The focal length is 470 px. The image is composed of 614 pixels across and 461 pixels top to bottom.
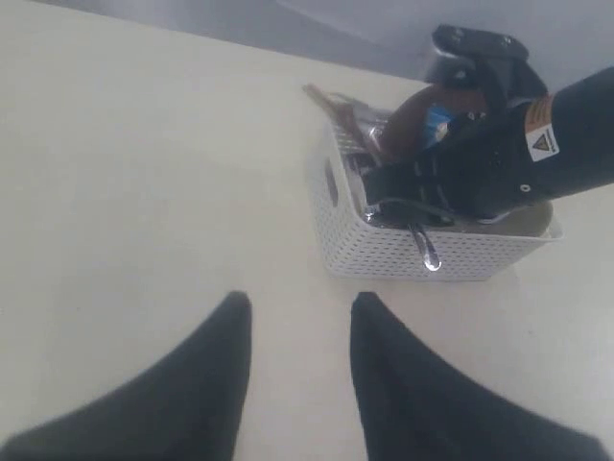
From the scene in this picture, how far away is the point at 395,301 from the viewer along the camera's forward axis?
456 mm

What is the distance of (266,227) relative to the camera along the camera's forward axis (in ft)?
1.52

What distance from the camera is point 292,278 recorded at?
1.425ft

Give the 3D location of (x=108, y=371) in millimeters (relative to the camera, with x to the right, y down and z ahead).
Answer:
(-138, 114, 335)

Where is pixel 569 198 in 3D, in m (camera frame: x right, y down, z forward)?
(0.368, -0.015, 0.666)

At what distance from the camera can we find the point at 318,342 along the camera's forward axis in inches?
15.77

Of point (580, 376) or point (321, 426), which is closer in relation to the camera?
point (321, 426)

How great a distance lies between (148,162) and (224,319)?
402 mm

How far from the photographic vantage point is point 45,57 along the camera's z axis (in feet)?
1.70

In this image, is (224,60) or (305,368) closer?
(305,368)

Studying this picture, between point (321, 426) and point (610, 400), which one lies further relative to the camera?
point (610, 400)

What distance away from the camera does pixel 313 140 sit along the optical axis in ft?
1.88

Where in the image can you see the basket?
(422, 252)

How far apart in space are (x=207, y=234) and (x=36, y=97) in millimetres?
228

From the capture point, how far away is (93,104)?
497 mm

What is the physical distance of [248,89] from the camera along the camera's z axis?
598 mm

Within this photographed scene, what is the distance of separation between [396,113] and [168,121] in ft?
0.81

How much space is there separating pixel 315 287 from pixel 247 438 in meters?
0.14
